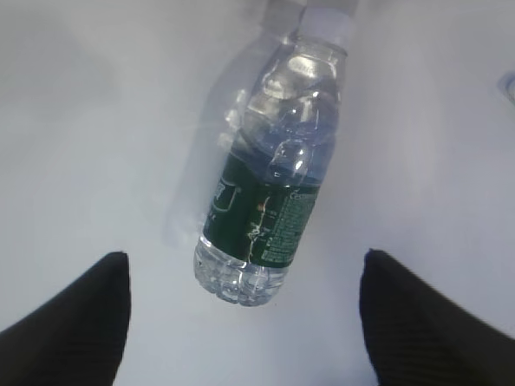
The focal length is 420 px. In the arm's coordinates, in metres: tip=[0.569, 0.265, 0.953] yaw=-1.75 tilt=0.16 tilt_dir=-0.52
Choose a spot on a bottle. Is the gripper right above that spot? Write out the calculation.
Bottle: at (277, 175)
Where the gripper would land: (230, 176)
Error right in the image ≈ 0.025 m
Error up in the image ≈ 0.003 m
Image right, in the arm's axes = (cos(yaw), sin(yaw)) = (cos(-1.75), sin(-1.75)) = (-0.178, -0.984)
Image up, in the arm's axes = (-sin(yaw), cos(yaw)) = (0.984, -0.178)
Move = error right * image right + error up * image up = 0.025 * (-0.178, -0.984) + 0.003 * (0.984, -0.178) = (-0.001, -0.025) m
Target = tip + move = (0.569, 0.265) + (-0.001, -0.025) = (0.568, 0.240) m
Distance to move = sqrt((-0.001)^2 + (-0.025)^2) = 0.025 m
Lined up (within 0.02 m)? 0.025 >= 0.02, so no
